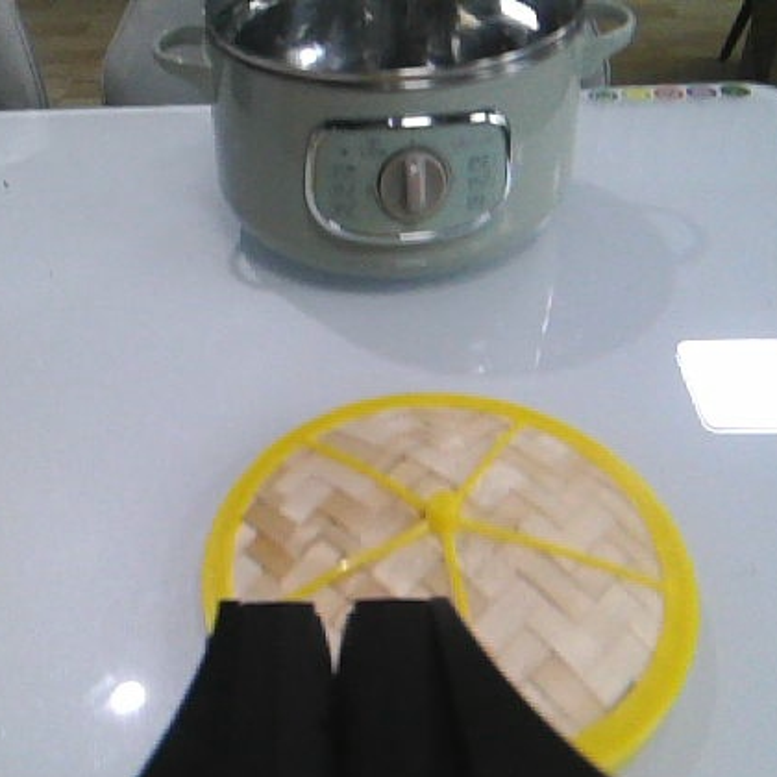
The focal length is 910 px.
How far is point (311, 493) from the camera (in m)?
0.432
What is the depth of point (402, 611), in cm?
11.6
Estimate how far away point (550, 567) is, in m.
0.389
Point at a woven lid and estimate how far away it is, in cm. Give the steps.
Position in the image: (481, 504)
Endpoints: (250, 469), (694, 635)
Apparent size = √((694 - 250)² + (635 - 469)²) = 474 px
Real size ≈ 21.5 cm
Distance = focal length · real size / apparent size = 910 · 21.5 / 474 = 41.3 cm
